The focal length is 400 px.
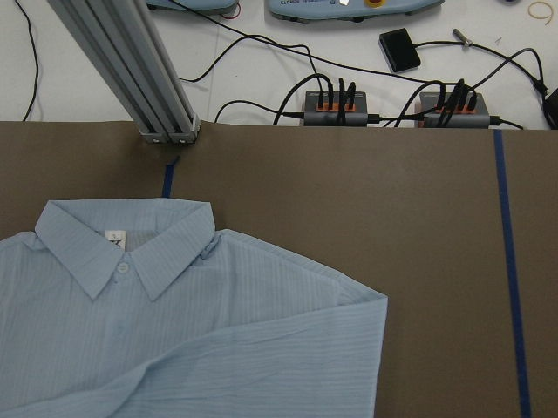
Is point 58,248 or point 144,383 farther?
point 58,248

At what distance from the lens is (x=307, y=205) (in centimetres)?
47.8

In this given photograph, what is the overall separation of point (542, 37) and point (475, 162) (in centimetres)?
34.8

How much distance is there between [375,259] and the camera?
0.454 meters

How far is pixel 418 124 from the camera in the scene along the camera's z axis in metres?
0.600

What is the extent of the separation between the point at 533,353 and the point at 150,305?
0.409m

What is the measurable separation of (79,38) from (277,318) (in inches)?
12.90

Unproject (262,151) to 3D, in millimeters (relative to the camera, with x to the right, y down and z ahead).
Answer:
(-21, -70, 503)

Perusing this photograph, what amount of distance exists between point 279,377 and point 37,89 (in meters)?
0.612

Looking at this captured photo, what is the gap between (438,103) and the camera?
580 mm

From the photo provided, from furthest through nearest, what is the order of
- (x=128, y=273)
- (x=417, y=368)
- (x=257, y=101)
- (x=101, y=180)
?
(x=257, y=101), (x=101, y=180), (x=128, y=273), (x=417, y=368)

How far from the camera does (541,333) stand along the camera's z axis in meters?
0.420

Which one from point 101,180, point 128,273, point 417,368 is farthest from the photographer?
point 101,180

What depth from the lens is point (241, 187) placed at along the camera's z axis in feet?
1.605

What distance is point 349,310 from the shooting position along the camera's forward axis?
1.413 ft

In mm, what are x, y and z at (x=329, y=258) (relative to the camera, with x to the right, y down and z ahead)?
(56, 57, 457)

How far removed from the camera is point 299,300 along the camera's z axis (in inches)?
17.38

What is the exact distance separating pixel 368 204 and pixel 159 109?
0.258 m

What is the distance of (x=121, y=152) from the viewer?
0.511 metres

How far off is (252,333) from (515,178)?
355 millimetres

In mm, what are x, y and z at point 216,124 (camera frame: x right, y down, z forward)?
(-81, -106, 514)

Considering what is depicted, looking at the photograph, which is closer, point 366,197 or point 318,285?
point 318,285

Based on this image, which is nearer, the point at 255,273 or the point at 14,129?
the point at 255,273
